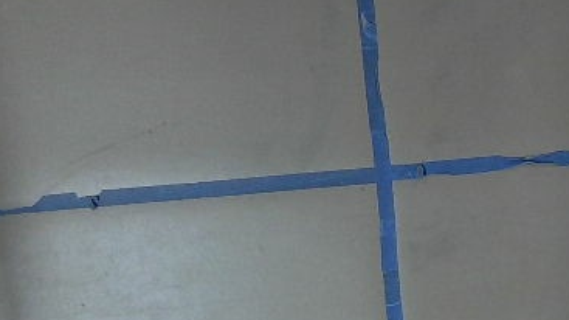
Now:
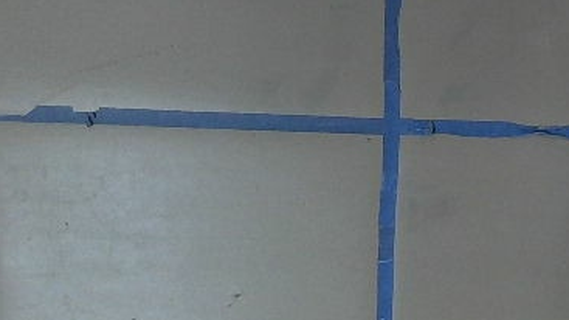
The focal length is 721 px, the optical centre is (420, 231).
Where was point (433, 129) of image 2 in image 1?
[424, 172]
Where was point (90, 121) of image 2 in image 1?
[94, 204]
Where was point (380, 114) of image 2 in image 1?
[371, 163]
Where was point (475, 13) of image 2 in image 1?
[450, 55]
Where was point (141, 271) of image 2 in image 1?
out of view
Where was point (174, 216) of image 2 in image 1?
[184, 285]
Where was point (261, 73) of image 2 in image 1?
[252, 139]
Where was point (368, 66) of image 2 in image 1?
[353, 119]
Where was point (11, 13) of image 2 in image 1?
[9, 111]
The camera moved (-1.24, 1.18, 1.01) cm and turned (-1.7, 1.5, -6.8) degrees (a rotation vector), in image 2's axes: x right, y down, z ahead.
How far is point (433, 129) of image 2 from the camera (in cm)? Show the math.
Same point in image 1: (424, 172)
Lens distortion: small
With the camera's turn undone = (424, 172) rotated by (1.7, -1.5, 6.8) degrees = (413, 150)
Parallax in y = 150 - 129 = 21 px
Pixels from centre = 150 - 231 = -81 px
Depth = (focal length * move down - pixels from centre * move ahead) / parallax = (721 * 1.18 - (-81) * 1.01) / 21 = (850.78 - (-81.81)) / 21 = 932.59 / 21 = 44.4 cm
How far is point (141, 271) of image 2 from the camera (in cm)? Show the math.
Same point in image 1: out of view, so can't triangulate
Depth by eye: about 45.2 cm
